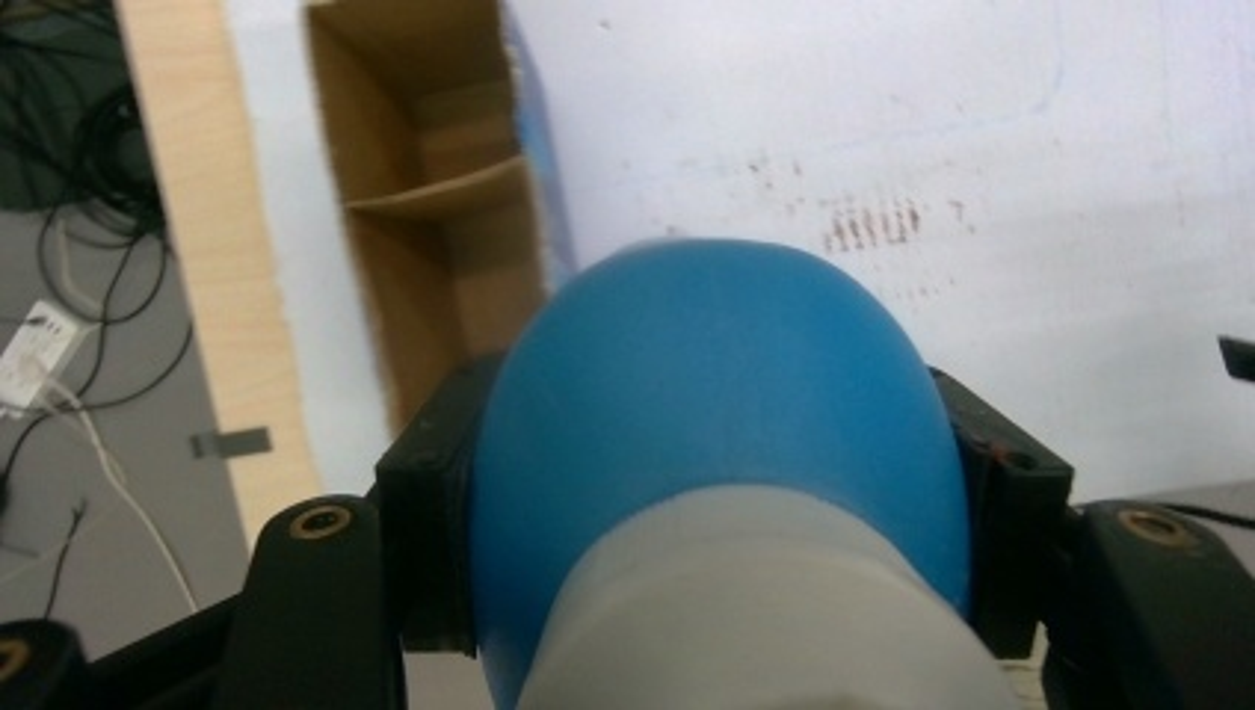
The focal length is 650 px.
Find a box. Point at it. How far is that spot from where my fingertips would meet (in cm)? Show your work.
Where the fingertips would meet: at (682, 399), depth: about 11.4 cm
Box: at (412, 66), depth: about 40.7 cm
Ahead = object depth - fingertip depth = 40.7 - 11.4 = 29.3 cm
Right of the fingertips: about -14.7 cm
Down from the fingertips: about -19.2 cm
Total distance = sqrt(ahead^2 + right^2 + down^2) = sqrt(29.3^2 + (-14.7)^2 + (-19.2)^2) = 38.0 cm
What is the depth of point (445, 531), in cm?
7.4
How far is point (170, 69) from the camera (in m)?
0.488
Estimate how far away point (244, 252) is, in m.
0.503
